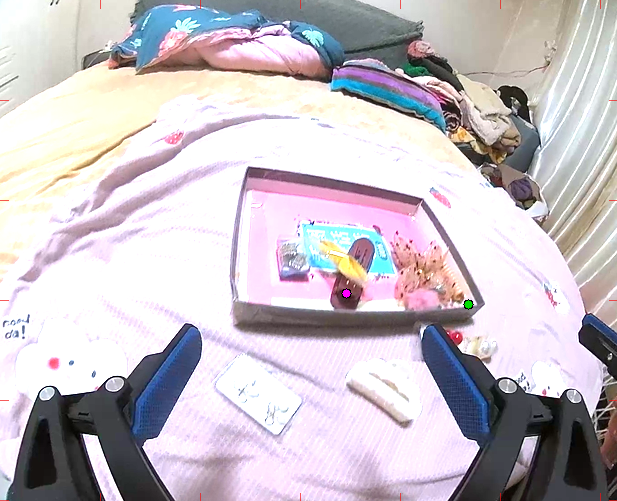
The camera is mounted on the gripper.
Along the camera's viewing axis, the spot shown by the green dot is 324 millimetres out.
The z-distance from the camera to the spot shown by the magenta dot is 282 millimetres.
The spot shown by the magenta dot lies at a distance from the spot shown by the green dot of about 184 millimetres.
